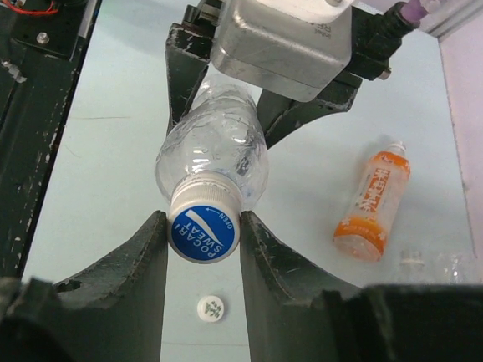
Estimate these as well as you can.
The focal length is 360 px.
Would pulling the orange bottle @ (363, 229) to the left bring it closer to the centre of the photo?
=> yes
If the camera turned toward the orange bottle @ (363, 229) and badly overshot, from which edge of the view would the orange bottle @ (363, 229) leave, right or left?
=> left
